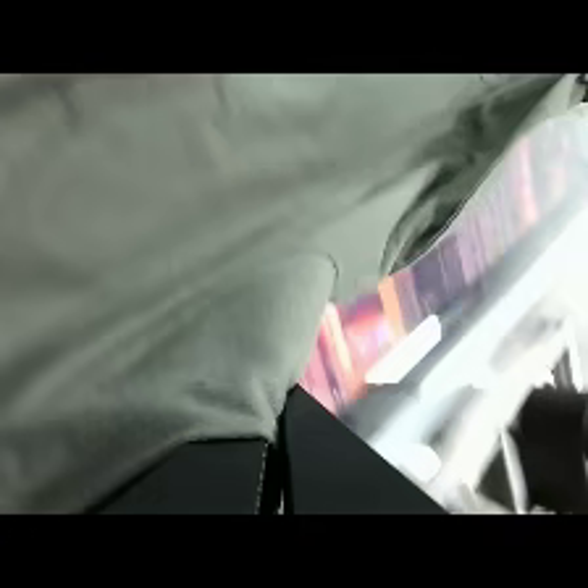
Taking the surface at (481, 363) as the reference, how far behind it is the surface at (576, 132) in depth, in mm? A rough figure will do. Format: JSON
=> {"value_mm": 159}
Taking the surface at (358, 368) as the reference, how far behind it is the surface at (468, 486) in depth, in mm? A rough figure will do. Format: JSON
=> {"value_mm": 100}
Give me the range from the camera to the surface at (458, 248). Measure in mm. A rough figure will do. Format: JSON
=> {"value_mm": 620}
